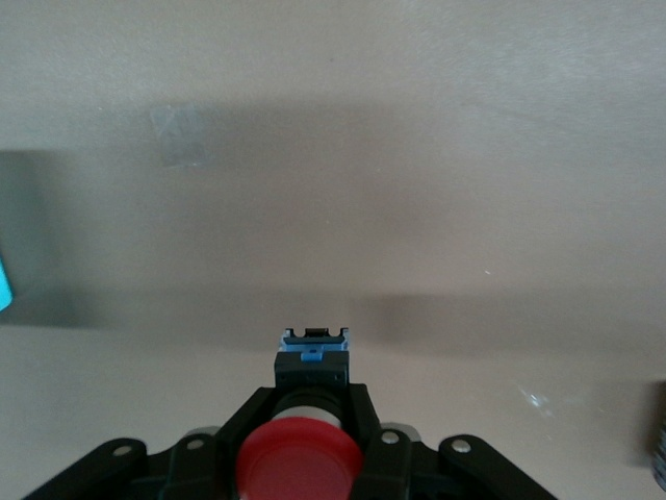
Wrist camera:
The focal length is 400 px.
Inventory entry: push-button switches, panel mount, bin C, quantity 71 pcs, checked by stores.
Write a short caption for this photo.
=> A black gripper holds a push-button switch above a plain, pale surface.
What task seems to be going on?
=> Picking up or moving a push-button switch
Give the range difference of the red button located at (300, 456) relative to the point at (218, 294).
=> Roughly -124 mm.
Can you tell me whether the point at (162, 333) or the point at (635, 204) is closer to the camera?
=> The point at (635, 204).
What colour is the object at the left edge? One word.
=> Turquoise
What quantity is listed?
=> 71 pcs
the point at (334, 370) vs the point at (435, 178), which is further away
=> The point at (435, 178).
